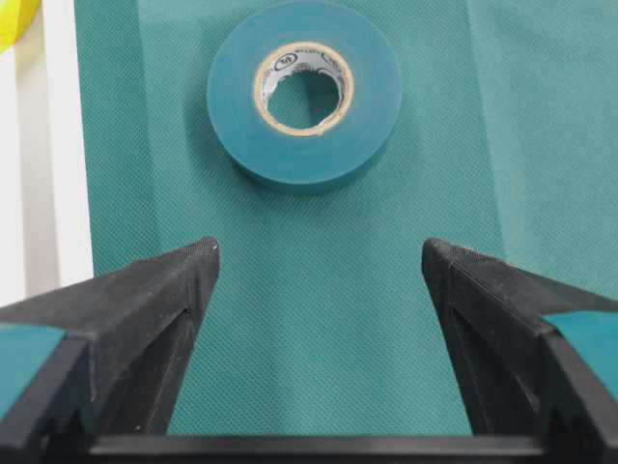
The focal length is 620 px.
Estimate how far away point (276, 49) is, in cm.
23.1
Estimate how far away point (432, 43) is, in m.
0.247
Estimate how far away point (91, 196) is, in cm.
24.2
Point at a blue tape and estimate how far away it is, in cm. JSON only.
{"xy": [291, 163], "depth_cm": 22.1}
